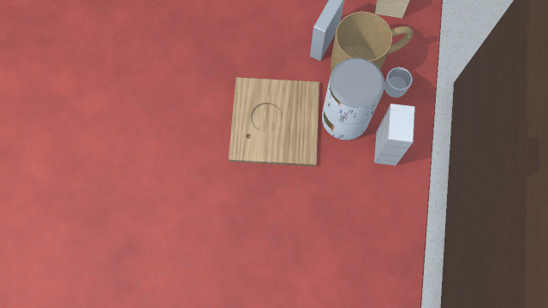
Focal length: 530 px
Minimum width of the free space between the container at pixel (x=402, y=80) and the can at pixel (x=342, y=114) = 3.8 centimeters
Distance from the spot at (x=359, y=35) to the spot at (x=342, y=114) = 16.2 centimeters
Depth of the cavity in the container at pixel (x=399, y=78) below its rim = 2.3 centimeters
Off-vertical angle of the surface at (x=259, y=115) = 90 deg
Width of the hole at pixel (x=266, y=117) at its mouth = 4.4 centimeters
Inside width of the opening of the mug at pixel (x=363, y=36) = 7.1 centimeters
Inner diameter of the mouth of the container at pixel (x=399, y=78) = 3.1 centimeters
